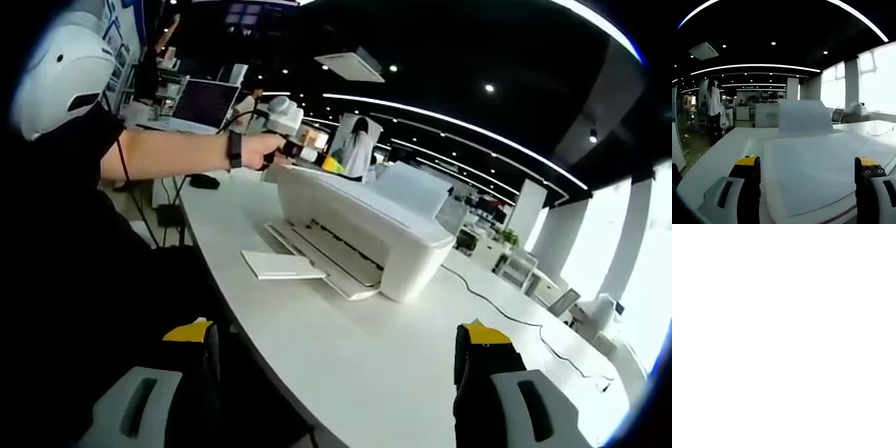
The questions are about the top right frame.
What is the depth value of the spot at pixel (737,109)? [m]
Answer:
5.078 meters
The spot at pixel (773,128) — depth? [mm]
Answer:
1055 millimeters
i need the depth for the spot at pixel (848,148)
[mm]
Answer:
197 millimeters
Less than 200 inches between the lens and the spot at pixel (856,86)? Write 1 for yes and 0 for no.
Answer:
1
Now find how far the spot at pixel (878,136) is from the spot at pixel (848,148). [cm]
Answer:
75.0 centimeters
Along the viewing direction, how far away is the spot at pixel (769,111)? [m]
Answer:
1.149 meters
